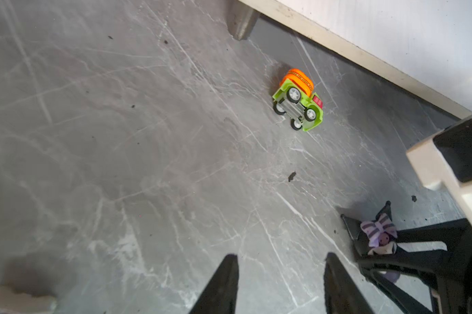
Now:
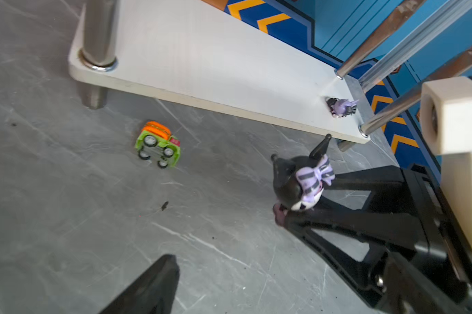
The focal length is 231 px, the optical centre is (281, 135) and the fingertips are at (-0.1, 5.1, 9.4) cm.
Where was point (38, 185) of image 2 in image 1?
[180, 118]
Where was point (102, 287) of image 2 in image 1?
[223, 252]
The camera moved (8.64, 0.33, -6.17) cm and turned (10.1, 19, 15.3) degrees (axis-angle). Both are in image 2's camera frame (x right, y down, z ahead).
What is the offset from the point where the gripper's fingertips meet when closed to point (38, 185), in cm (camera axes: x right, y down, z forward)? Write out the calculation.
In image 1: (180, 118)
Lens distortion: small
With the camera's turn undone = (180, 118) rotated by (-10.1, -19, -15.3) degrees = (72, 206)
Shift in x = 72 - 38 = 34 px
Pixels from centre = 72 - 281 = -209 px
Depth = (focal length * move right - pixels from centre * move ahead) / shift = (231 * 8.64 - (-209) * (-6.17)) / 34 = (1995.84 - 1289.53) / 34 = 706.31 / 34 = 20.8 cm
Right of the camera: about -21.9 cm
Down from the camera: about 4.3 cm
From the fingertips = (right, down, depth) - fingertips = (-21.9, 4.3, 20.8) - (-0.1, 5.1, 9.4) = (-21.8, -0.8, 11.4) cm
Between the fingers? no
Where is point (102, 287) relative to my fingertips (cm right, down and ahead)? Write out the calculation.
In image 1: (223, 252)
Lens distortion: small
With the camera's turn undone = (223, 252) rotated by (-10.1, -19, -15.3) degrees = (168, 358)
Shift in y = 358 - 287 = 71 px
Pixels from centre = 358 - 135 = 223 px
Depth = (focal length * move down - pixels from centre * move ahead) / shift = (231 * 0.33 - 223 * (-6.17)) / 71 = (76.23 - (-1375.91)) / 71 = 1452.14 / 71 = 20.5 cm
Right of the camera: about -15.9 cm
Down from the camera: about 12.7 cm
From the fingertips = (right, down, depth) - fingertips = (-15.9, 12.7, 20.5) - (-0.1, 5.1, 9.4) = (-15.8, 7.6, 11.1) cm
Between the fingers? no
